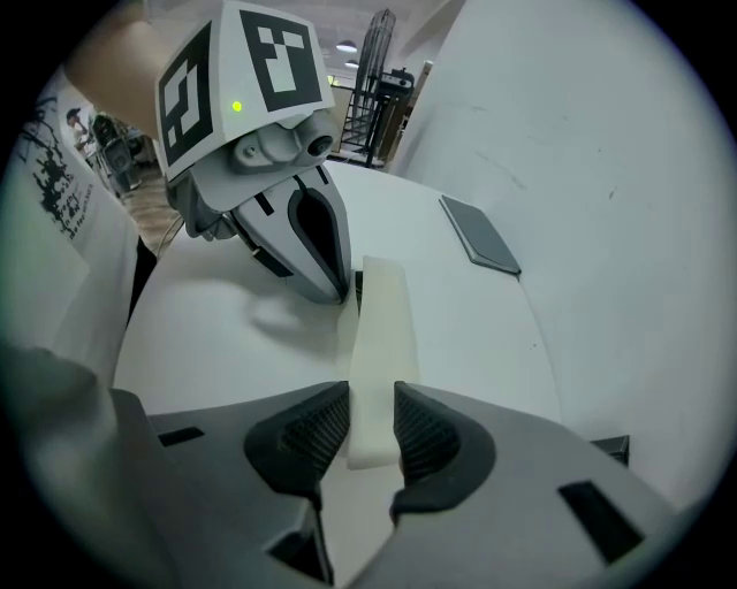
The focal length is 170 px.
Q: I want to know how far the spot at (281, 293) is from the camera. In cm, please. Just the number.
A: 16.6
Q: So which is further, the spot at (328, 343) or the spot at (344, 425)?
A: spot at (328, 343)
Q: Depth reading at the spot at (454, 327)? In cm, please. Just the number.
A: 20.4
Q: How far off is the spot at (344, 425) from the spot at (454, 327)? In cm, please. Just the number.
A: 16.8
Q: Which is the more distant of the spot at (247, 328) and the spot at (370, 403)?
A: spot at (247, 328)
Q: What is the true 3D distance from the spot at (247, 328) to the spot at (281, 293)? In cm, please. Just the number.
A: 4.8
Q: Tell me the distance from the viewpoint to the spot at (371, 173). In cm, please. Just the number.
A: 38.1
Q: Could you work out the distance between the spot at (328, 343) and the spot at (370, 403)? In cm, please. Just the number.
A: 6.7
